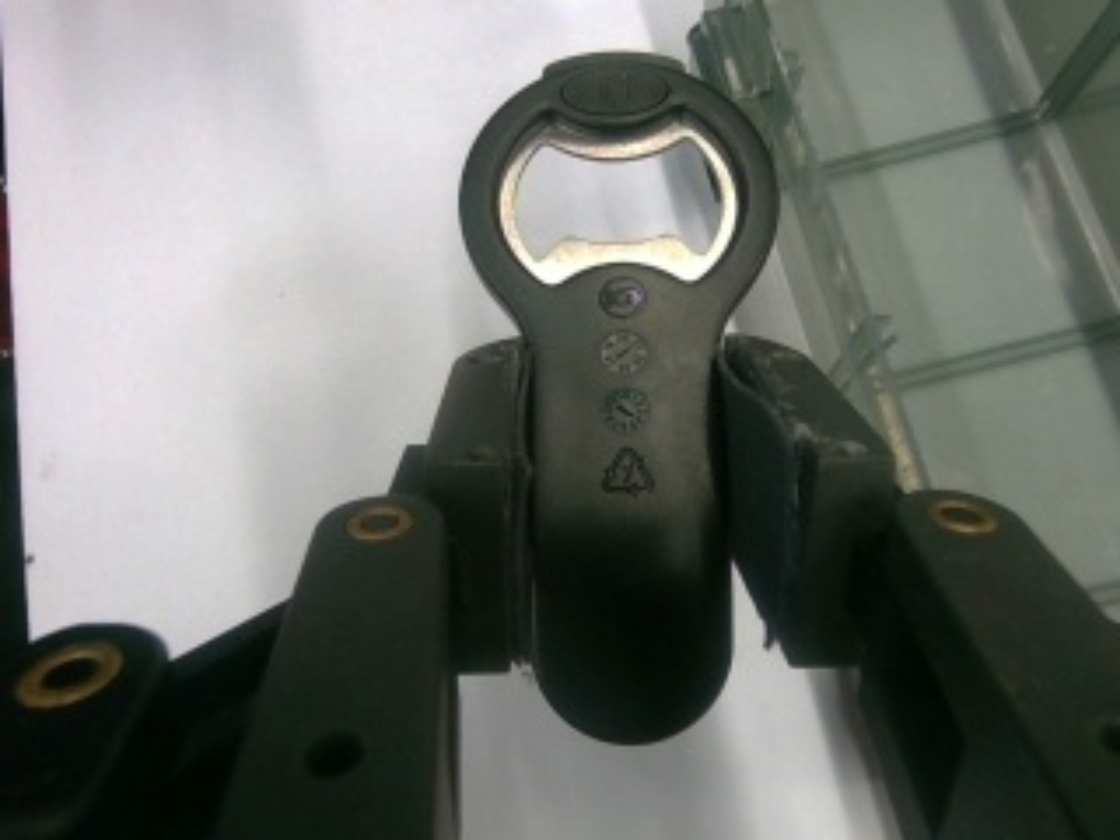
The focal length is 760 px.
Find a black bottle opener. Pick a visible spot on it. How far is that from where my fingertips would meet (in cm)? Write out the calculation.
Where the fingertips would meet: pixel (629, 463), depth: about 11.2 cm
Black bottle opener: pixel (628, 568), depth: about 8.4 cm
Ahead = object depth - fingertip depth = 8.4 - 11.2 = -2.8 cm
Right of the fingertips: about -0.2 cm
Down from the fingertips: about 1.0 cm
Distance = sqrt(ahead^2 + right^2 + down^2) = sqrt((-2.8)^2 + (-0.2)^2 + 1.0^2) = 3.0 cm
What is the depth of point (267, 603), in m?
0.160
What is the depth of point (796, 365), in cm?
9.2
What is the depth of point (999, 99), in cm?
16.3
